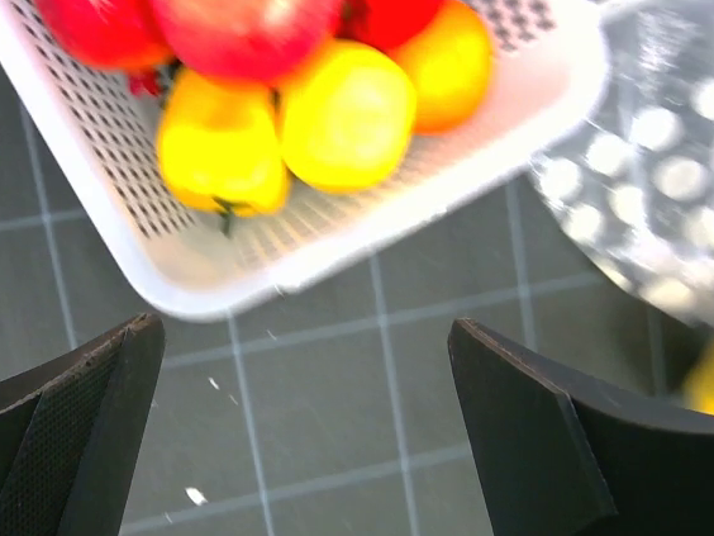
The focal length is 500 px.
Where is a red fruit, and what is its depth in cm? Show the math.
Pixel: (237, 20)
Edges: (158, 22), (336, 22)
Span in pixels = 336 − 158 = 178 px
Actual span ≈ 7.1 cm
Distance from the camera = focal length × actual span ÷ span in pixels = 500 × 7.1 ÷ 178 = 19.9 cm
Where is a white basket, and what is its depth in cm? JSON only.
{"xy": [198, 274], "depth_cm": 24.8}
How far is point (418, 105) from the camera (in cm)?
27.2
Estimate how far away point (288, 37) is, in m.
0.19
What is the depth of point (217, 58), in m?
0.20
